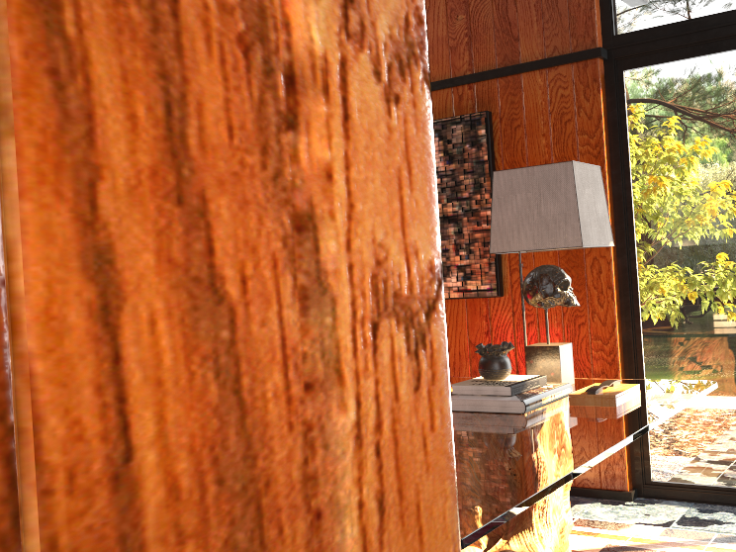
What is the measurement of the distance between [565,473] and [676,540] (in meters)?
1.83

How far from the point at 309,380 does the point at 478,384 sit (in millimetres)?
2459

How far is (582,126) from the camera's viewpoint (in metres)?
3.94

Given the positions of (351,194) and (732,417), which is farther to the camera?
(732,417)

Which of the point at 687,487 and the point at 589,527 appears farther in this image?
the point at 687,487

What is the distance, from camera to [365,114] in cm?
24

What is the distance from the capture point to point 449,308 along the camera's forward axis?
4.32 metres

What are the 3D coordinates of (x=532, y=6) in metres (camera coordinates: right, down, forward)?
(0.75, -1.23, 4.04)

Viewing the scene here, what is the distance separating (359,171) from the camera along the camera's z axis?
230mm

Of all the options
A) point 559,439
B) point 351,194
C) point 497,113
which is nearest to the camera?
point 351,194

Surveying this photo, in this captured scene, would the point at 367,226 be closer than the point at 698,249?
Yes

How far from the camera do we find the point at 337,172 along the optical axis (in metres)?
0.22

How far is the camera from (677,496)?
3.84 metres

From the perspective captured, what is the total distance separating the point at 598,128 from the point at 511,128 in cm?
41

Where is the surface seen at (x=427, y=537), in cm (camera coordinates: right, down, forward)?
(2, 7, 25)

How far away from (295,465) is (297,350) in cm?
3

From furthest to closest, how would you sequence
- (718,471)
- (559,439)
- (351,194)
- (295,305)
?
1. (718,471)
2. (559,439)
3. (351,194)
4. (295,305)

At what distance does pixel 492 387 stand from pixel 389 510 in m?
2.38

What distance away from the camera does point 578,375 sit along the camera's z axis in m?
3.99

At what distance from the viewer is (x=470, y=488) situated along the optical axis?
65.6 inches

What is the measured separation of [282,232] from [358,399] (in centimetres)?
5

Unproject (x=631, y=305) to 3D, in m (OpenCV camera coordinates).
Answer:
(1.15, 0.13, 3.92)

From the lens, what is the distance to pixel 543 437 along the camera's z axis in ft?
6.94
